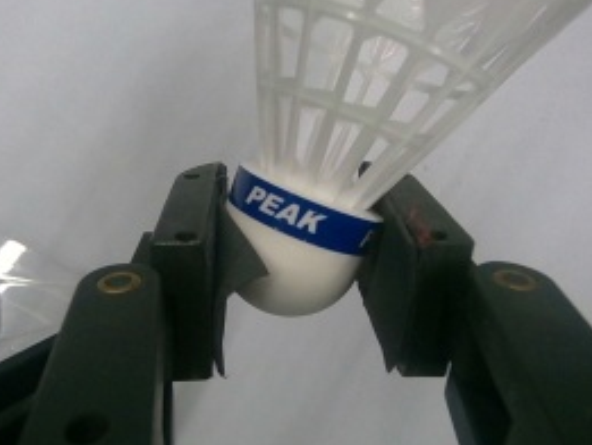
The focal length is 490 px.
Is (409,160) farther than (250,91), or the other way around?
(250,91)

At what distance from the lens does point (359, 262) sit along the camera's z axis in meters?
0.098

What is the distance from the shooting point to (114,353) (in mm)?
62

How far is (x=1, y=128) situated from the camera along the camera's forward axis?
161 mm

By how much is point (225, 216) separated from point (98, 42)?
10.6 cm

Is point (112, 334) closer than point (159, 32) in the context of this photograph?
Yes

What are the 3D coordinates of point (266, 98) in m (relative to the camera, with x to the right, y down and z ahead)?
(-0.006, -0.023, 0.091)

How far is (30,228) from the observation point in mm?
159

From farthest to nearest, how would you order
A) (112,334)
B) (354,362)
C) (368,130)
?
(354,362) > (368,130) > (112,334)

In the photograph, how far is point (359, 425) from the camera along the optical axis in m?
0.164

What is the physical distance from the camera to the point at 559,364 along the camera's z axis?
0.062 meters

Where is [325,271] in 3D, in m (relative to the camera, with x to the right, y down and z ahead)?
(0.006, 0.009, 0.095)

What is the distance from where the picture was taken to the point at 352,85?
0.285 feet

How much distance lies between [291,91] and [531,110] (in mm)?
127

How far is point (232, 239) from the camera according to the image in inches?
3.81

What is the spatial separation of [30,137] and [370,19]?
13.2cm

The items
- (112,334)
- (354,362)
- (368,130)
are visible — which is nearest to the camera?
(112,334)

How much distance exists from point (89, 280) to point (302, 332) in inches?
3.92

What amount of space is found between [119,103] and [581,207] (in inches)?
6.53

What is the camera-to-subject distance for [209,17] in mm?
173

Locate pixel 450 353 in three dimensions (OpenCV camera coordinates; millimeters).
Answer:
(27, 23, 86)

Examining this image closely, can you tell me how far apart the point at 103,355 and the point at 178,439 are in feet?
0.364

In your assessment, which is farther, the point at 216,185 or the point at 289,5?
the point at 216,185
